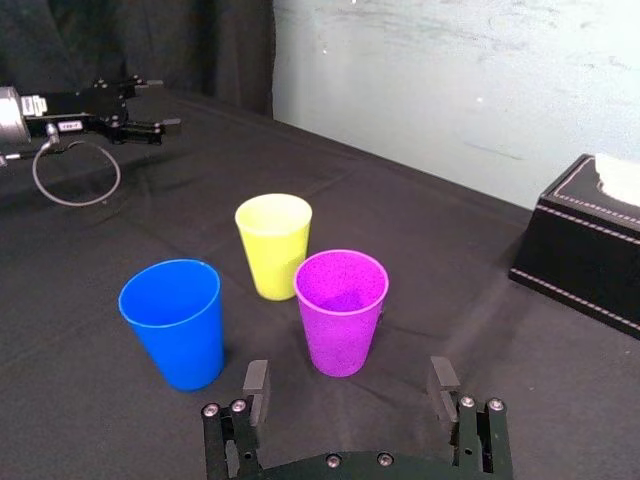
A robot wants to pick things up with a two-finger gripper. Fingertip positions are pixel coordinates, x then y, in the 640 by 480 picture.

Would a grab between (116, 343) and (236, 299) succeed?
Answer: Yes

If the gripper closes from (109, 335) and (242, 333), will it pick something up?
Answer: Yes

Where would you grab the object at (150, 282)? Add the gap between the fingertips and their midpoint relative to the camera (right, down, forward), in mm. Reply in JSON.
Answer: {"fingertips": [[114, 342], [239, 301]], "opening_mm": 85, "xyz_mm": [-100, 52, 273]}

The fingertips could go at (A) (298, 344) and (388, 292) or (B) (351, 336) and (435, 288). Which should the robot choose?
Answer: A

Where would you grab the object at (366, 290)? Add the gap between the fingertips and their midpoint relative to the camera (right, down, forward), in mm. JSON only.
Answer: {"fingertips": [[280, 306], [398, 313]], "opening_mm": 85, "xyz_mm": [11, 46, 285]}

